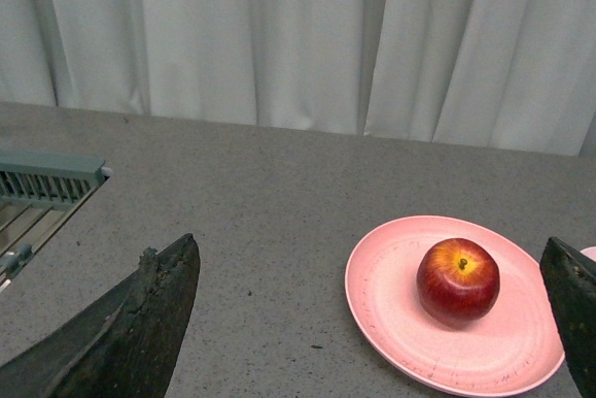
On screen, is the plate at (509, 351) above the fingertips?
No.
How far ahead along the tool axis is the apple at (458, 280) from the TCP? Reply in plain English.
About 20.2 cm.
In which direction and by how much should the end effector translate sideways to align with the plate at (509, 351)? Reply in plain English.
Close to 16.5 cm to the right.
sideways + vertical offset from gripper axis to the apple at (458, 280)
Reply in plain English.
That's 11.1 cm to the right and 21.0 cm down.
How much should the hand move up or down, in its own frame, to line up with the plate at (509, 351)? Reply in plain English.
The up/down offset of the plate at (509, 351) from the tool axis, in gripper coordinates, is 27.9 cm down.
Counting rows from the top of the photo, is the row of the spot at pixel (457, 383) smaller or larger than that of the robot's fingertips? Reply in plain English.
The row number is larger for the spot at pixel (457, 383).
